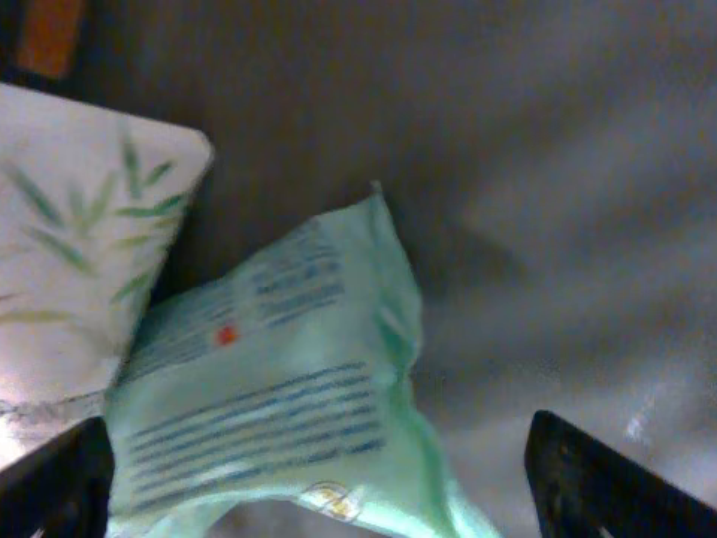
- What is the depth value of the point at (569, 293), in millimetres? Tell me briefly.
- The depth of the point at (569, 293) is 120 millimetres.
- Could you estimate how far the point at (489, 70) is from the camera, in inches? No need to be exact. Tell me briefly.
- In camera coordinates, the point at (489, 70) has a depth of 5 inches.
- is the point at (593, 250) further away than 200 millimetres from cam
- No.
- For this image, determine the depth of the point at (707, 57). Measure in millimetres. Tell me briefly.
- The z-distance from the camera to the point at (707, 57) is 106 millimetres.
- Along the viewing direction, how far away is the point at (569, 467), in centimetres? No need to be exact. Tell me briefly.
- Seen from the camera, the point at (569, 467) lies at a depth of 8 centimetres.
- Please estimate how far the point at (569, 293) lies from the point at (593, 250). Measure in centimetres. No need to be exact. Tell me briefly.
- The estimated distance from the point at (593, 250) to the point at (569, 293) is 1 centimetre.
